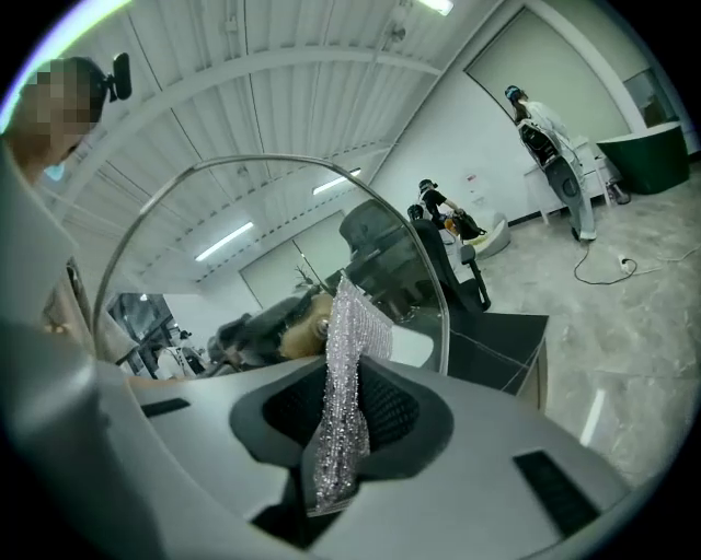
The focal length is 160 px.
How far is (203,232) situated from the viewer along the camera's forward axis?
2.200 m

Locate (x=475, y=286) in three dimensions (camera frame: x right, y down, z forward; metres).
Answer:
(0.832, 0.062, 0.930)

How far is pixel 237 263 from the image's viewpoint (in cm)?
400.7

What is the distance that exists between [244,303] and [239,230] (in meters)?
2.352

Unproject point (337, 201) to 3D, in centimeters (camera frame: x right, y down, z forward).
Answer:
(-31.2, -213.0, 446.2)

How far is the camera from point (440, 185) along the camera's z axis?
2.845 m

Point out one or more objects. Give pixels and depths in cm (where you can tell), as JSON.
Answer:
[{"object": "lid", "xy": [220, 241], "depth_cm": 239.3}, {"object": "silvery mesh scrubbing cloth", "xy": [344, 383]}, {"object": "knob", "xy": [305, 328], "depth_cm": 13.8}]

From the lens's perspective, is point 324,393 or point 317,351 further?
point 317,351

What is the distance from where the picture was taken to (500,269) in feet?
5.024

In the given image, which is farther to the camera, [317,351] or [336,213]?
[336,213]

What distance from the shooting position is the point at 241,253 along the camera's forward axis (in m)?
4.049

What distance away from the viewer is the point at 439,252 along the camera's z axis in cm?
61.1

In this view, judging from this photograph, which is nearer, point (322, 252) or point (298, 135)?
point (298, 135)

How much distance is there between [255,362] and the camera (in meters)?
0.149

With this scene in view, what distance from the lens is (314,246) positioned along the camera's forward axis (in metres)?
4.365

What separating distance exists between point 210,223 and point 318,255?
264.7cm

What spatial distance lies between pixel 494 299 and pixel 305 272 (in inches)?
160.97

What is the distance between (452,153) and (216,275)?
20.003 ft
